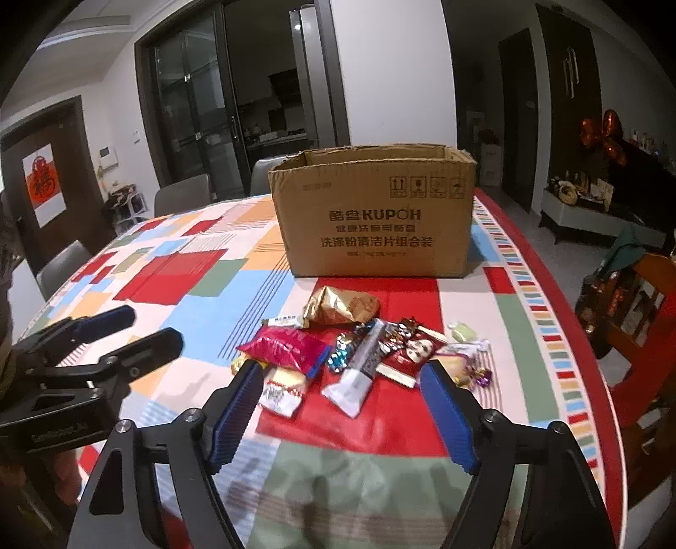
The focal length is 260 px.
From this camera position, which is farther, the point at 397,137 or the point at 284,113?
the point at 284,113

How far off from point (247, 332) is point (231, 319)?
0.038 meters

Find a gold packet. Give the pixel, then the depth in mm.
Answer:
(340,305), 249 mm

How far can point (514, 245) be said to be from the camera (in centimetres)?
36.4

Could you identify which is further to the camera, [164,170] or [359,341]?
[164,170]

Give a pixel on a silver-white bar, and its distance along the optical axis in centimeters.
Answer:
[359, 371], 21.0 centimeters

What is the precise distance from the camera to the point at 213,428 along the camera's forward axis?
6.6cm

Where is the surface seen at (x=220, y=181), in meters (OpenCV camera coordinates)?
(-0.911, -0.822, 1.679)

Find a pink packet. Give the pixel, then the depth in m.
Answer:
[287,348], 0.218 m

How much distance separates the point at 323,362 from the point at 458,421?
0.179 m

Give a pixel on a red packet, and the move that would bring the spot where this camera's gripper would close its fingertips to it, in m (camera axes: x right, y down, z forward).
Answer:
(417, 348), offset (0.064, 0.013, 0.087)

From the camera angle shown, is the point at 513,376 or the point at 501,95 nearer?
the point at 513,376

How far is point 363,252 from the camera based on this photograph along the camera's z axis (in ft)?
1.031

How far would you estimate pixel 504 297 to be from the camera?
276 millimetres

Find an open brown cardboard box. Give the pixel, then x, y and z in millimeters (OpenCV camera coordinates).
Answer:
[376,219], at (39, -80, 283)

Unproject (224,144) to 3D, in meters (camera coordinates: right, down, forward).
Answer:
(-0.826, -1.029, 1.482)

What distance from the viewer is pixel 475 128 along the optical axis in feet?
9.147

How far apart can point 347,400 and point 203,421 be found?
0.144 metres

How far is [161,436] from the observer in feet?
0.200

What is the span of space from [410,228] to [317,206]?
0.352 ft

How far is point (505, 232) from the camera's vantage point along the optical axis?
1.318ft

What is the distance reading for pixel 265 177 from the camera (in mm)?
814
